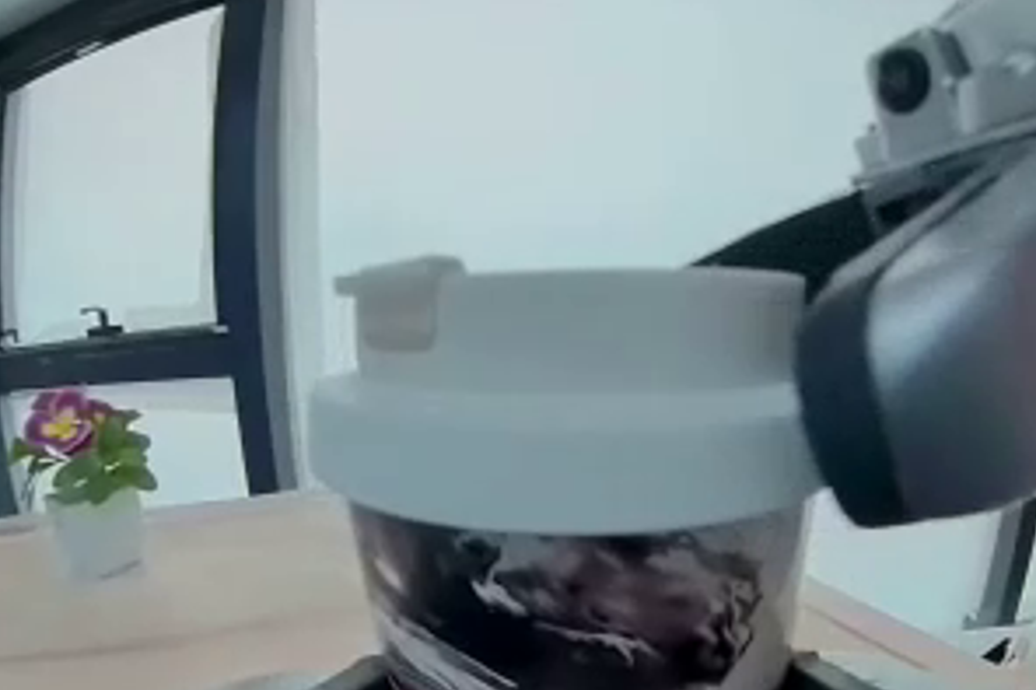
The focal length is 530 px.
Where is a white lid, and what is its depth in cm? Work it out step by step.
Location: (617, 401)
Edges: (559, 529), (571, 270)
Size in pixels = √((571 − 559)² + (529 − 270)²) = 259 px
Real size ≈ 2.5 cm
Distance from the camera = focal length × real size ÷ size in pixels = 530 × 2.5 ÷ 259 = 5.1 cm
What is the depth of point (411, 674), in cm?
6.6
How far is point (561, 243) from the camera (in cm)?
98.4
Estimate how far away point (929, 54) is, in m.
0.100
